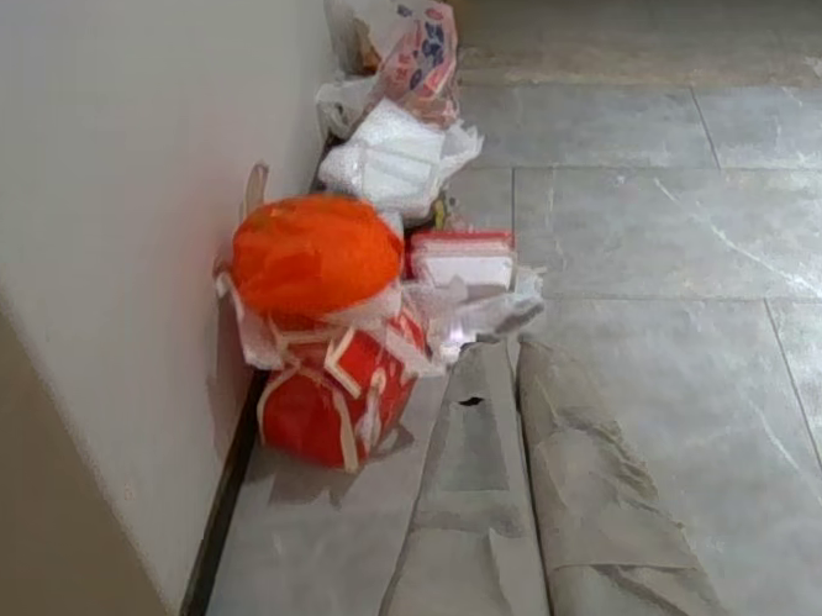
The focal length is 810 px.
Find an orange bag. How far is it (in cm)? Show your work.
Location: (317, 251)
Edge pixels: (232, 258), (401, 253)
Apparent size = √((401 − 232)² + (258 − 253)²) = 169 px
Actual size ≈ 19.9 cm
Distance from the camera = focal length × actual size ÷ apparent size = 810 × 19.9 ÷ 169 = 95.4 cm
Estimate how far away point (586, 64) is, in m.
1.939
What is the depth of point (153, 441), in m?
0.824
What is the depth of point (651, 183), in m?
1.553
